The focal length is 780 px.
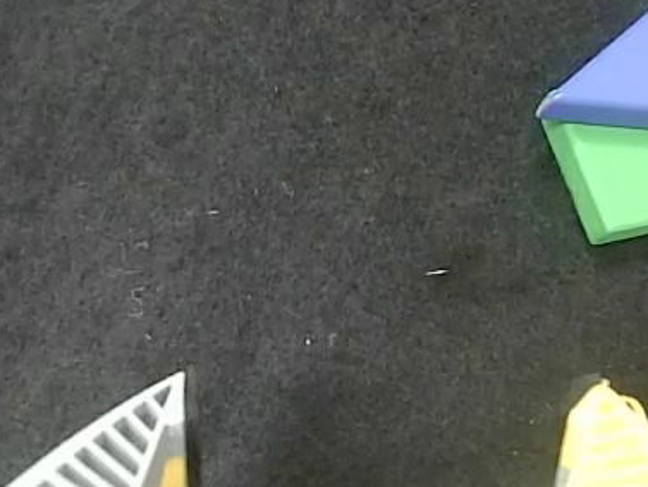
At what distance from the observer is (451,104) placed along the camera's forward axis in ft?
0.612

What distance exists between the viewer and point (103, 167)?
0.170m

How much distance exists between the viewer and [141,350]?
158 mm

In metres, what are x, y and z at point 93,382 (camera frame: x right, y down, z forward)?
(-0.047, 0.028, 0.155)

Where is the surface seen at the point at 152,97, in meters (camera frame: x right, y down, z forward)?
(-0.039, -0.034, 0.177)

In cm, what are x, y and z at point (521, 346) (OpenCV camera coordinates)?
(4.1, 2.2, 16.9)

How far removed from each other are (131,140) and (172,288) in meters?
0.036

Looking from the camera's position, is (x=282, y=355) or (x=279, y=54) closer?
(x=282, y=355)

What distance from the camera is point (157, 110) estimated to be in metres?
0.177

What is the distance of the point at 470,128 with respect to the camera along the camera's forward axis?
185mm

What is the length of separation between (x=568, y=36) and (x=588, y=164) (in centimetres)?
3.8

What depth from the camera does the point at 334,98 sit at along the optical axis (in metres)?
0.183

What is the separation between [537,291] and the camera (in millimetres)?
174

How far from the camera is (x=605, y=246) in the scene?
0.179 meters

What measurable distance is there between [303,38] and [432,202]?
5.0cm

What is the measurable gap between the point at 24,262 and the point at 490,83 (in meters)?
0.114

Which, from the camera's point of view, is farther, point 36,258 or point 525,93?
point 525,93

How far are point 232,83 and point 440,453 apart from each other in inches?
3.67

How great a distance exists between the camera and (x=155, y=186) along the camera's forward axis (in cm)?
17.0

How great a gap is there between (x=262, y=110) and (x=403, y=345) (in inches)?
2.43

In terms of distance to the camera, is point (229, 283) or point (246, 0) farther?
point (246, 0)
